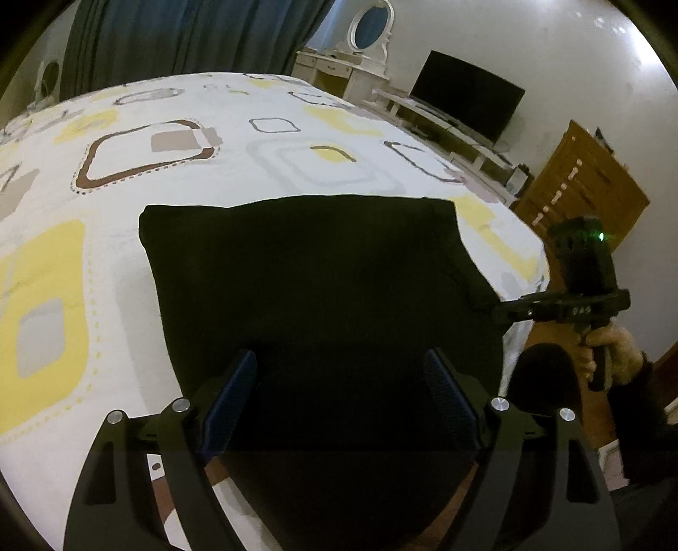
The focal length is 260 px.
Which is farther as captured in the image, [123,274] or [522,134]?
[522,134]

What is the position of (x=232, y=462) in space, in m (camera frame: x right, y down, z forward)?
(-0.055, 0.090, 0.099)

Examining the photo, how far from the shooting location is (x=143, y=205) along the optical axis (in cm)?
22.1

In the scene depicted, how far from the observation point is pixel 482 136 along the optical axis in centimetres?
143.3

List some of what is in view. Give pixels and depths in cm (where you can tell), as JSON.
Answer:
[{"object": "wooden door", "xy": [581, 178]}, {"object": "patterned bed sheet", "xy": [169, 140], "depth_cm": 33.4}, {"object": "TV", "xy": [466, 93], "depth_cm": 136.8}, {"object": "black pants", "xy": [313, 288]}]

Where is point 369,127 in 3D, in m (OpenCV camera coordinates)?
(0.093, -0.512, 0.743)

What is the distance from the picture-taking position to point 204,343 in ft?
0.404

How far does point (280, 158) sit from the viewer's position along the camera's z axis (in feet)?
1.264

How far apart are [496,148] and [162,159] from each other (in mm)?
2058

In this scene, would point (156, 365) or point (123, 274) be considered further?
point (123, 274)

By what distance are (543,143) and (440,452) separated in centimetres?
208.8

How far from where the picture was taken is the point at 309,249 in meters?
0.169

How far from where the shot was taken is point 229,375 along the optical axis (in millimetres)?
89

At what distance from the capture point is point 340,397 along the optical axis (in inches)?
4.75

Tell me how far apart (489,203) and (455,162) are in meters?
1.122

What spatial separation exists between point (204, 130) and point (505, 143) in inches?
77.93

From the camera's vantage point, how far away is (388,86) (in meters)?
1.986
